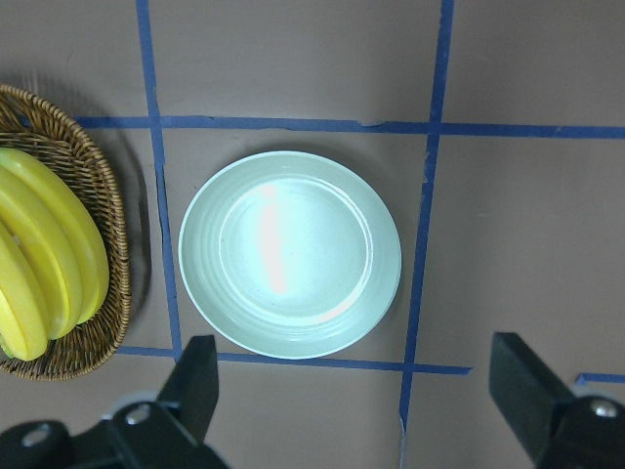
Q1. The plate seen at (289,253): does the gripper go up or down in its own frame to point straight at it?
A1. down

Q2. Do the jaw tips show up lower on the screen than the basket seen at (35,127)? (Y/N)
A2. Y

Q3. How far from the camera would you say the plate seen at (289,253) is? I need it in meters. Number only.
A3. 0.418

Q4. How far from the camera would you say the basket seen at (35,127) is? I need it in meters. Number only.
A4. 0.392

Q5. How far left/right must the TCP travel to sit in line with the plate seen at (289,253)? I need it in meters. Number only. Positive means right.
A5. -0.045

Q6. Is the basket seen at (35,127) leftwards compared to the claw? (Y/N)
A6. Y

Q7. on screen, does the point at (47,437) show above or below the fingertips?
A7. below

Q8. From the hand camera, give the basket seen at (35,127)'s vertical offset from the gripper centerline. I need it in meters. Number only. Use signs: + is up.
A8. 0.079

